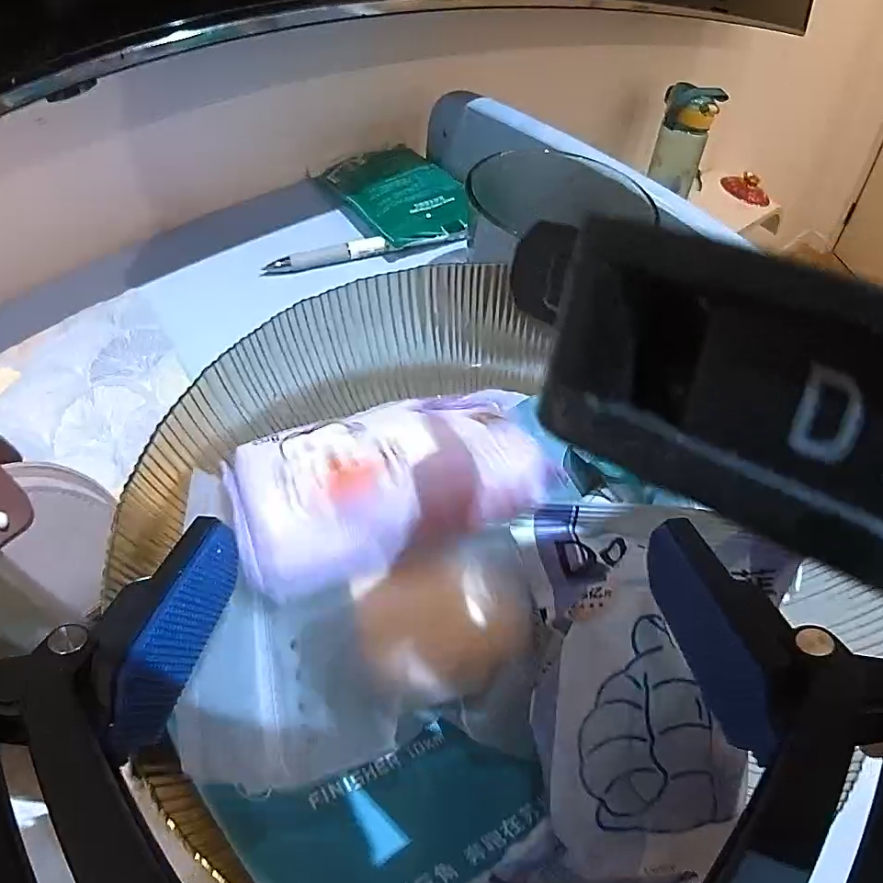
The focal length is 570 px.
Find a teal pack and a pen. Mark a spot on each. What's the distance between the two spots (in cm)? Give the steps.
Teal pack: pixel (445, 821), depth ≈ 11.2 cm
Pen: pixel (358, 249), depth ≈ 36.7 cm
Offset in the image plane ≈ 20.2 cm
Depth offset = 36.7 − 11.2 = 25.5 cm
Total distance = √(offset in the image plane² + depth offset²) = √(20.2² + 25.5²) = 32.5 cm
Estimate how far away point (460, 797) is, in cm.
11.8
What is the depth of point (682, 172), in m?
0.656
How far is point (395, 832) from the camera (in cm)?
10.9
